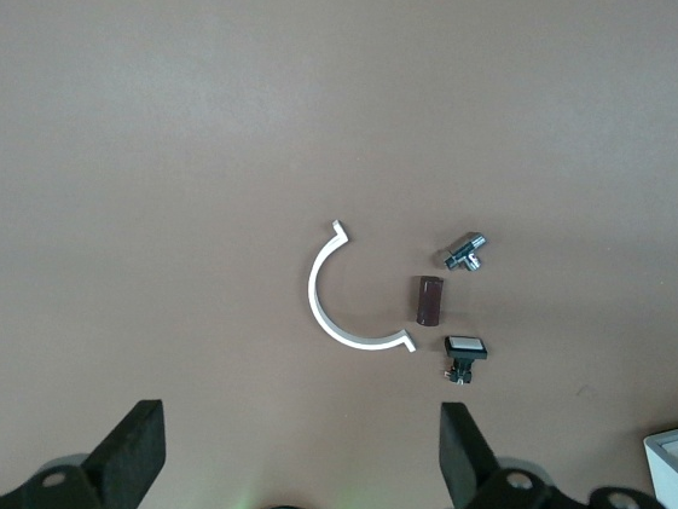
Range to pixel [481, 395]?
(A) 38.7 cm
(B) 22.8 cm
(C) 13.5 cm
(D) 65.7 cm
(D) 65.7 cm
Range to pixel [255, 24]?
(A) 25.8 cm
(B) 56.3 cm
(B) 56.3 cm
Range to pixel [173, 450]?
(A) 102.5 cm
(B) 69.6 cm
(B) 69.6 cm
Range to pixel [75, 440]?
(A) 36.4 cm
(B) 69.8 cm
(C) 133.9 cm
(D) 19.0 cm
(B) 69.8 cm
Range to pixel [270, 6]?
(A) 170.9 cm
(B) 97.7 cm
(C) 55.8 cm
(C) 55.8 cm
